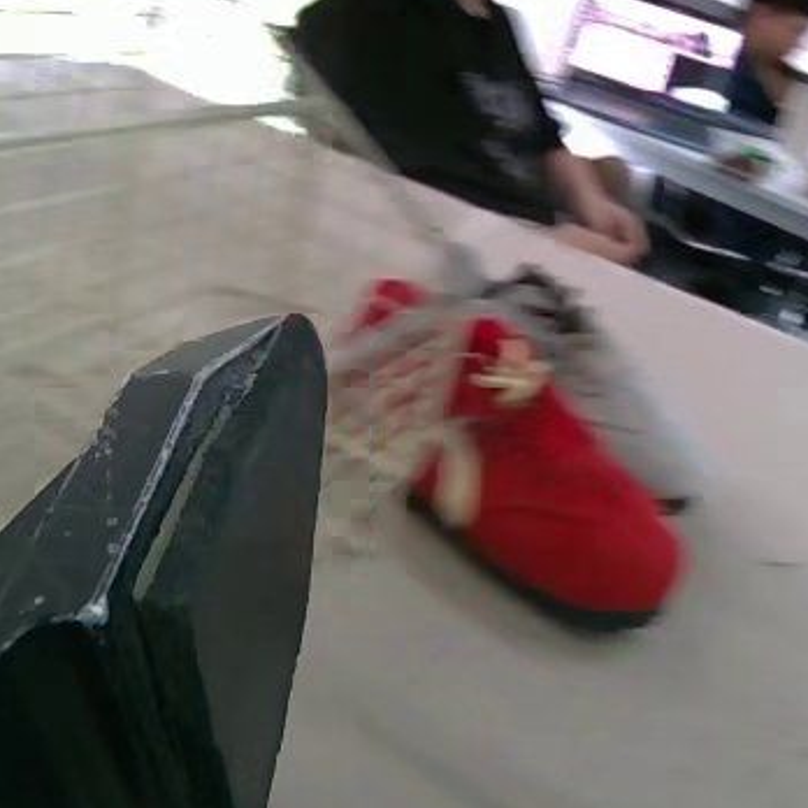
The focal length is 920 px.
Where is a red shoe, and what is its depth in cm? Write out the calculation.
Pixel: (518, 486)
Edges: (448, 407), (665, 597)
Size in pixels = √((665 - 448)² + (597 - 407)²) = 288 px
Actual size ≈ 10.2 cm
Distance from the camera = focal length · actual size / size in pixels = 920 · 10.2 / 288 = 32.6 cm
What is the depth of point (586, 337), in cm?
40.5
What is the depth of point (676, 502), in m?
0.40
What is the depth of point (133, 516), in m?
0.06
